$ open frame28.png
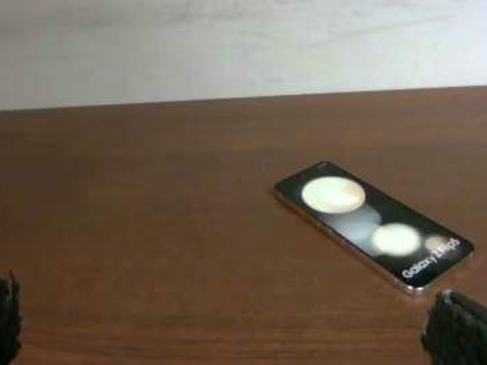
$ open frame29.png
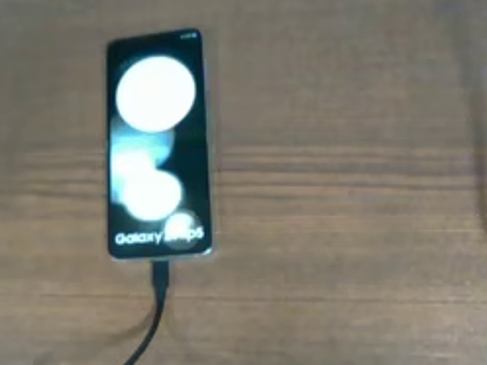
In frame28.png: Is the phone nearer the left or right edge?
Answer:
Right
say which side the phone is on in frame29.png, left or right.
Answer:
Left
